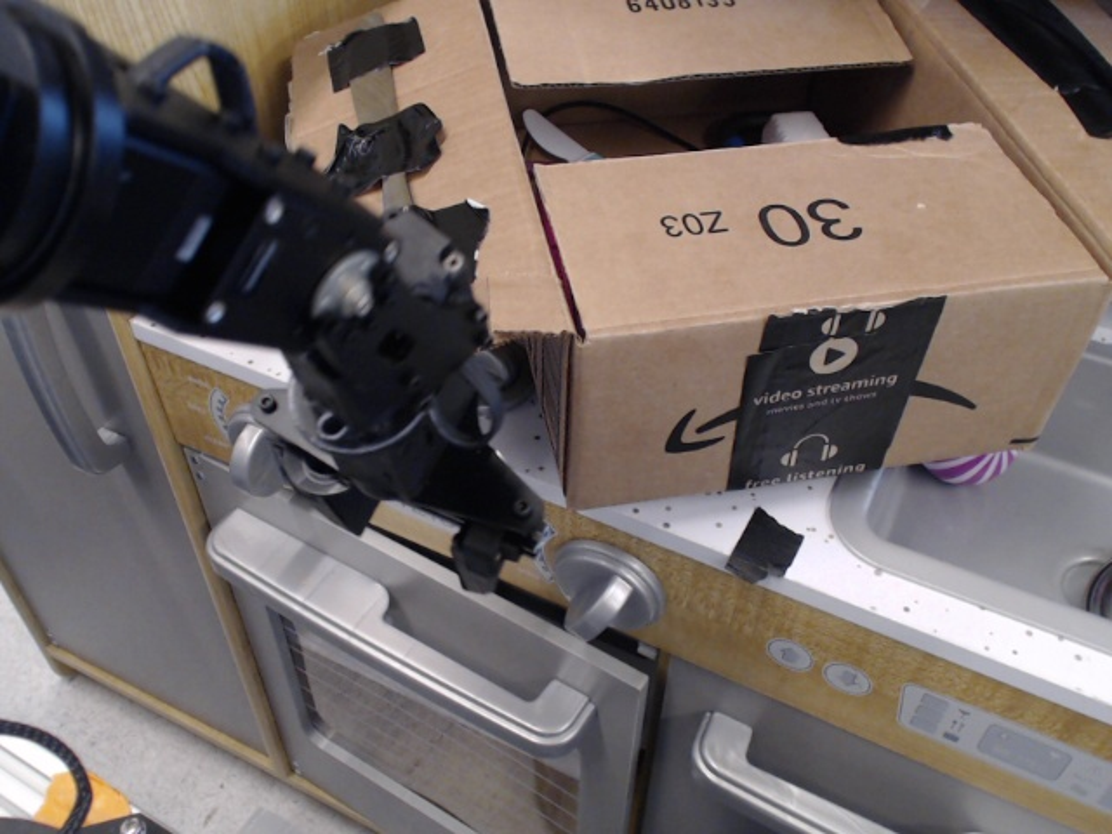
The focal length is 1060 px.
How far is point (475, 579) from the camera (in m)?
0.352
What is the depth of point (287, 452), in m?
0.342
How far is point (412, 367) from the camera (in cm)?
25.5
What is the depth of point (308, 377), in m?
0.268
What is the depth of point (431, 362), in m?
0.261
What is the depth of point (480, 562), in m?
0.327
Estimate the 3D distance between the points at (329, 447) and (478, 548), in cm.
6.8
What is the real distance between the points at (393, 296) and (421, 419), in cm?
5.9
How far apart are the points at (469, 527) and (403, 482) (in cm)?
3.3
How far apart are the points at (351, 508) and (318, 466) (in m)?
0.043
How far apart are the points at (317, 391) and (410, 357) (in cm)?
3.7
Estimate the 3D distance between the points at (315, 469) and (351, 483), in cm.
3.3
